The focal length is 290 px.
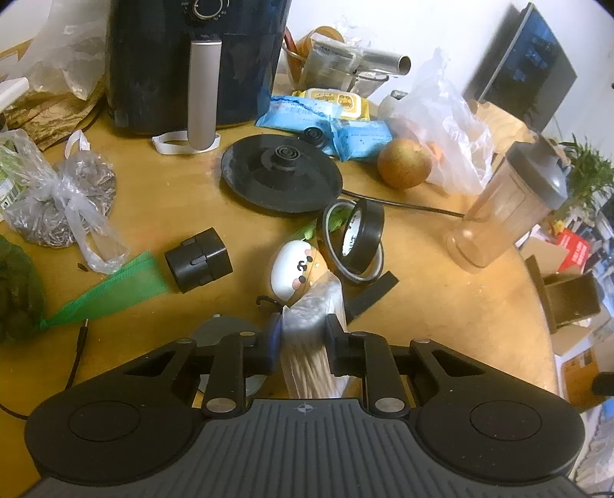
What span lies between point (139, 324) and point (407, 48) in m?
0.706

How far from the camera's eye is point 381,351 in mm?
86

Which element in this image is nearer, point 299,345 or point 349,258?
point 299,345

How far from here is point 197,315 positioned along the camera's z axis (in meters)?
0.196

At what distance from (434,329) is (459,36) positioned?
2.248ft

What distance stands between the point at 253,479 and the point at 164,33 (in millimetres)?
328

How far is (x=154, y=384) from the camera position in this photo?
62mm

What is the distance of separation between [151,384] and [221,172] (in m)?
0.246

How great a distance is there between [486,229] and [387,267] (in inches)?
4.90

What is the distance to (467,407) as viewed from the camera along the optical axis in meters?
0.053

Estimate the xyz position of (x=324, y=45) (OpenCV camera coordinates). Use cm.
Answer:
(2.8, -30.1, 32.7)

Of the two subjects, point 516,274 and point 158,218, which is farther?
point 516,274

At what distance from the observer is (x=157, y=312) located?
18.9cm

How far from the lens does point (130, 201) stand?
24.0 centimetres

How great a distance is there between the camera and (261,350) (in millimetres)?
96

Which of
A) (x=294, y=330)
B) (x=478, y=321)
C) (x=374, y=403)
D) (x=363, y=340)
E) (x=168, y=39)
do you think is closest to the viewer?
(x=374, y=403)

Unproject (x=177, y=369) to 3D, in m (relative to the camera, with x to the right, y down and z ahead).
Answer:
(-0.037, 0.034, 0.072)

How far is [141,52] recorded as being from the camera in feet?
0.652

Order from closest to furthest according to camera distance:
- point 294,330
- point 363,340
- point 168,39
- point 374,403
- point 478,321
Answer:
point 374,403 → point 363,340 → point 294,330 → point 168,39 → point 478,321

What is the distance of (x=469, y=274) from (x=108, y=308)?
379 mm

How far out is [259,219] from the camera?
263 millimetres

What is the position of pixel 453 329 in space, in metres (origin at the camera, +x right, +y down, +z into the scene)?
(0.152, 0.076, 0.256)
